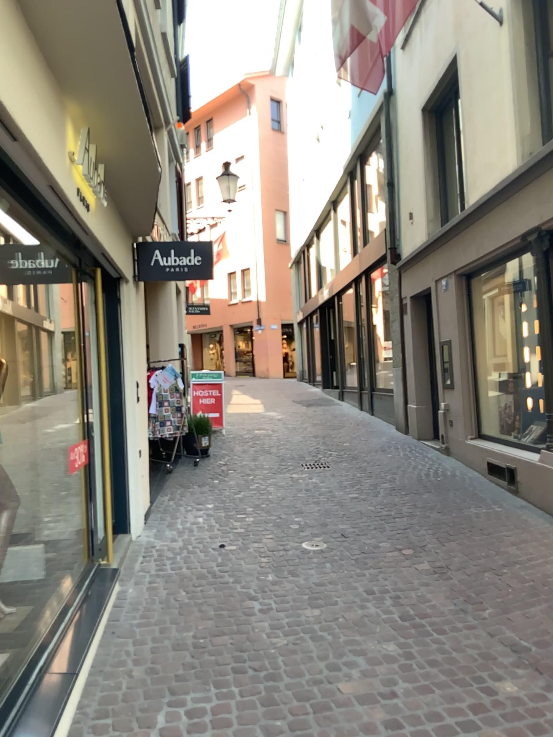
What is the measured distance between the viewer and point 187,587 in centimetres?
418

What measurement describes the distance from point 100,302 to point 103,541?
69.2 inches

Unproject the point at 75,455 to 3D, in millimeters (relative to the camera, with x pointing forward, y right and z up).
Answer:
(3789, -1253, -547)

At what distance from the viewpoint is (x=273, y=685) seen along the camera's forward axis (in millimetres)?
2996

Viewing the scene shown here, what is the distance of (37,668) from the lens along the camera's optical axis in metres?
2.74

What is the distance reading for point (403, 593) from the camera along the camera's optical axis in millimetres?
4098

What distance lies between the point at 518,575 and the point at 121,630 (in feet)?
8.94

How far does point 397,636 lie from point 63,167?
307 centimetres

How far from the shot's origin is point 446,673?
10.2ft

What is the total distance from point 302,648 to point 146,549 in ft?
6.40

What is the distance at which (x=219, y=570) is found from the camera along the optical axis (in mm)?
4492

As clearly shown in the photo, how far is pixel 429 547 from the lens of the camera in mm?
4969

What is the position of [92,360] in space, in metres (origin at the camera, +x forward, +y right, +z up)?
(4.47, -1.35, 0.05)

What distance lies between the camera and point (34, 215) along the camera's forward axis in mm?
3287

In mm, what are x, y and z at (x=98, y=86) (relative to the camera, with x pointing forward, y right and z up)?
(2875, -843, 1314)

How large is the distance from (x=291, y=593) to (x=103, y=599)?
1.22 metres

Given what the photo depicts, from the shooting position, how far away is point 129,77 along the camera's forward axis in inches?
115
